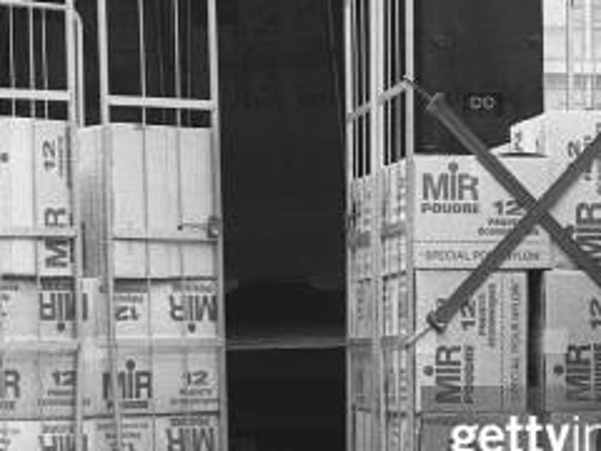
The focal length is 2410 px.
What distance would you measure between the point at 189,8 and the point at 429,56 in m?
2.55

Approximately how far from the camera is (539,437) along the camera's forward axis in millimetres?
7276

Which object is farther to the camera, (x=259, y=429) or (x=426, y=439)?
(x=259, y=429)

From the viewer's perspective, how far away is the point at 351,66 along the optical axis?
336 inches

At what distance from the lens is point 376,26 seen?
317 inches

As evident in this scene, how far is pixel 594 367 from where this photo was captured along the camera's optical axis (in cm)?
733

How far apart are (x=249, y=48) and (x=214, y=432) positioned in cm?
316

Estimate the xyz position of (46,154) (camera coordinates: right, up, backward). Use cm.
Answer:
(-74, 21, -702)

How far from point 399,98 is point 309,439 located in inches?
53.6

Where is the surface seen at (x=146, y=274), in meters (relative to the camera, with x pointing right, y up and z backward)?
(-0.47, -0.15, -7.30)

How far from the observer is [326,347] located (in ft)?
28.1

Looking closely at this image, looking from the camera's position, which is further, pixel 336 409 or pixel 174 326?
pixel 336 409

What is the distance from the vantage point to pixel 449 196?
23.8 ft

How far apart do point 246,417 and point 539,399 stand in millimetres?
1752

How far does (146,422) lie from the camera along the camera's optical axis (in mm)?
7295

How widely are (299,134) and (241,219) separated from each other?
46cm

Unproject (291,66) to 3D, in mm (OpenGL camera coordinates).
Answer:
(-37, 675, -10257)

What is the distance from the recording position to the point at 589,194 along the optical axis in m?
7.40

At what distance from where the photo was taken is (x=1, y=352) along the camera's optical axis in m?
6.92

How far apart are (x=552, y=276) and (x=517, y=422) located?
45 cm
